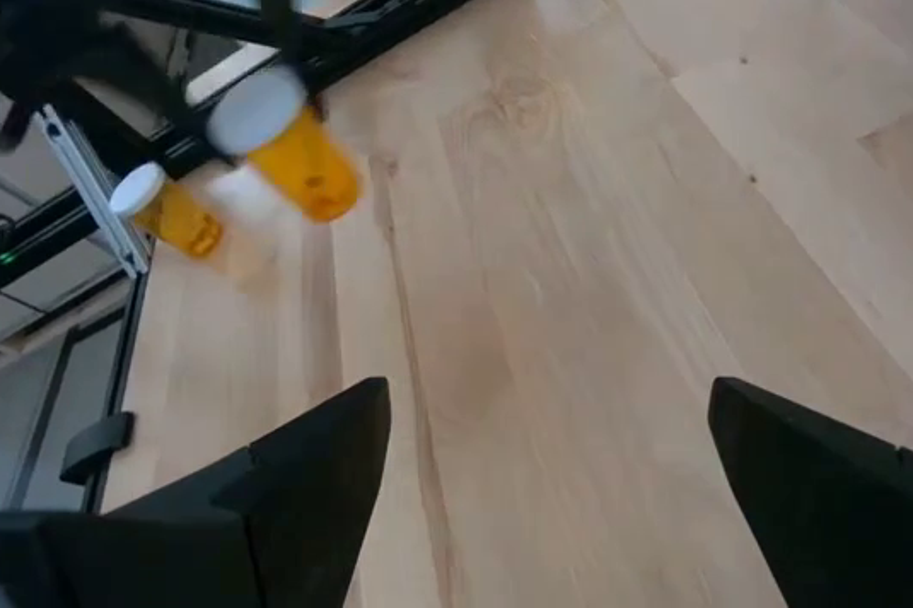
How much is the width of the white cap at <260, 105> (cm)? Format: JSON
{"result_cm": 4.8}
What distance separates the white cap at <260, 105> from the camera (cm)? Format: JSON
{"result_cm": 25.3}
